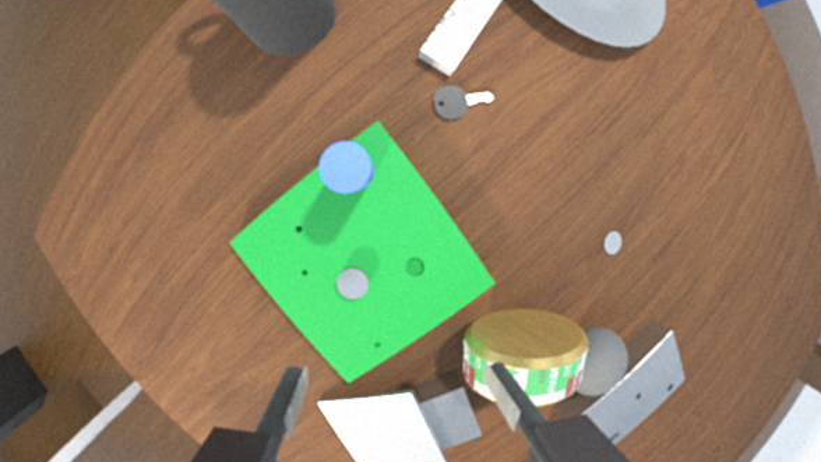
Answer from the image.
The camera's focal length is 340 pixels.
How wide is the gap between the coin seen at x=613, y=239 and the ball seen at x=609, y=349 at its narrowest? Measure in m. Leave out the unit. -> 0.061
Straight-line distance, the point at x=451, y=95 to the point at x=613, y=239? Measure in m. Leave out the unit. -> 0.175
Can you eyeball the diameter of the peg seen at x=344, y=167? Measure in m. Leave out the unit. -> 0.024
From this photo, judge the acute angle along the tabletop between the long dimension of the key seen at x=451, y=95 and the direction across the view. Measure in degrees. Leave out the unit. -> 11
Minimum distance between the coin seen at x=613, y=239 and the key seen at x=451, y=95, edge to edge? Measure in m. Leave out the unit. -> 0.143
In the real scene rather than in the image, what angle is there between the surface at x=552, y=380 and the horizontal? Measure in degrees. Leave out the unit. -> 1
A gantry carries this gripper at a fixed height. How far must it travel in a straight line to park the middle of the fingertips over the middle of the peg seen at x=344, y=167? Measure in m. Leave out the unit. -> 0.091
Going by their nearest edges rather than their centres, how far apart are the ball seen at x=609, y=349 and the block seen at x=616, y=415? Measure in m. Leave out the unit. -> 0.013
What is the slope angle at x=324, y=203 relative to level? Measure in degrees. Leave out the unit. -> 0
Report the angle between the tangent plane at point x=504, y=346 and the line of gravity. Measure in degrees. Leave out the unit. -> 0
